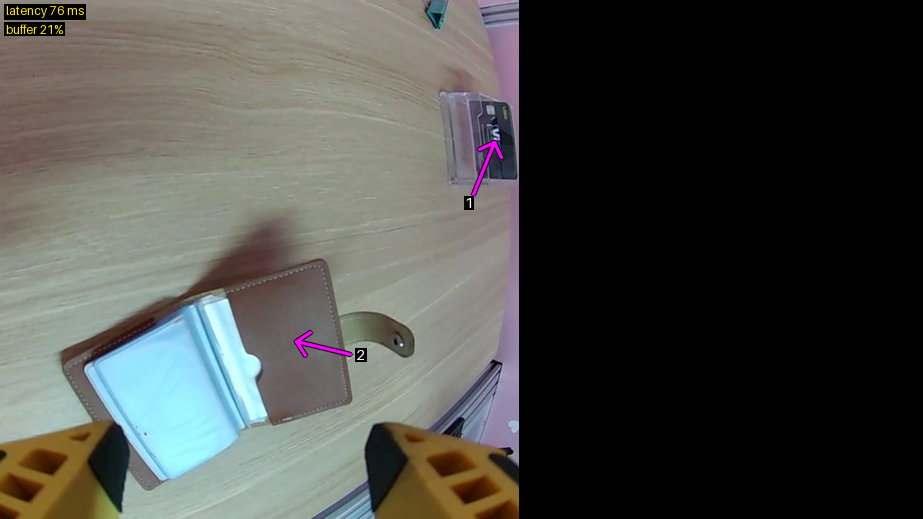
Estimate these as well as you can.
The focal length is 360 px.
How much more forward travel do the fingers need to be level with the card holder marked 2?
About 10.6 cm
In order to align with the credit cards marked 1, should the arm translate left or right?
Right
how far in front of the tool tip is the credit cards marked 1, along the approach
About 28.0 cm
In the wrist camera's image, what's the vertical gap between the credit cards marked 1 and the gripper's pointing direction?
Up by 7.0 cm
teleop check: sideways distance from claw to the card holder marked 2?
Right by 3.1 cm
